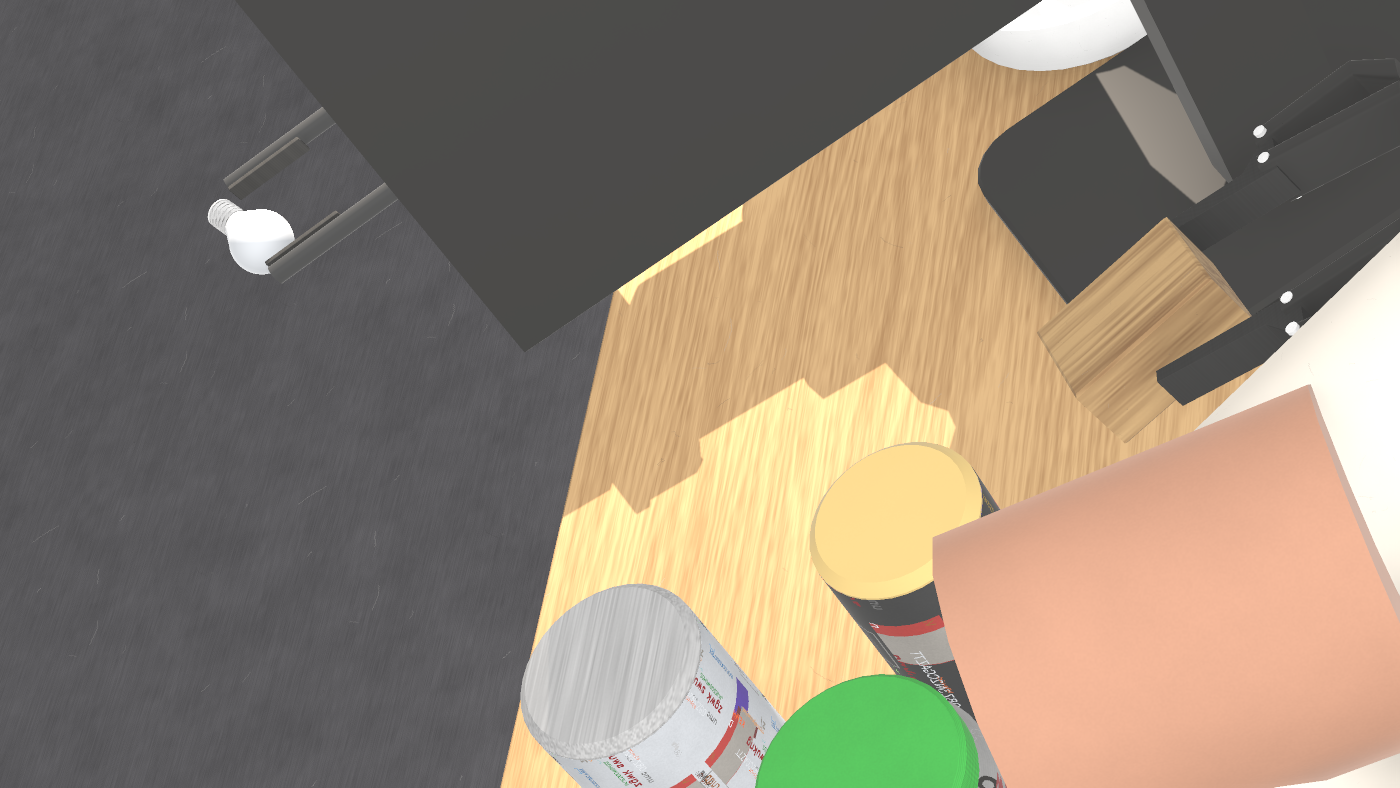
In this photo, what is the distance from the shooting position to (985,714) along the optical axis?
28.06 inches

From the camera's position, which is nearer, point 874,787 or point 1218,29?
point 874,787

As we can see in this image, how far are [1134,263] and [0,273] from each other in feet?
7.61

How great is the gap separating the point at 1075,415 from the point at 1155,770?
0.46m

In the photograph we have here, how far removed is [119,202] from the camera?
3116 millimetres

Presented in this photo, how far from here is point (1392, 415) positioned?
73.4 centimetres

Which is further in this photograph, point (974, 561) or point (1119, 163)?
point (1119, 163)

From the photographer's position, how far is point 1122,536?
0.71 meters

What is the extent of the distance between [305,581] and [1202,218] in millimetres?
1719

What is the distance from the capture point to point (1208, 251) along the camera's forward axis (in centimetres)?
116.5

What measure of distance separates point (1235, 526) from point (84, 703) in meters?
2.10

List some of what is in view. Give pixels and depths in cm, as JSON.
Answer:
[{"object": "bulb", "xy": [251, 234], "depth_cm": 127.1}]

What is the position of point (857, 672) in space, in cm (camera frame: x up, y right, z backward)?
(-11.0, 6.2, -113.1)

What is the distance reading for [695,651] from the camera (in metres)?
1.03

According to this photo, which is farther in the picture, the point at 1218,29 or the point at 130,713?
the point at 130,713

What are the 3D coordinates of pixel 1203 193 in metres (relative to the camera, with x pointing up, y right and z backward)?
(0.083, 0.209, -1.185)

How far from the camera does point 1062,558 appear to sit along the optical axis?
71.9cm

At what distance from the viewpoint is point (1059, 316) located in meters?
1.02
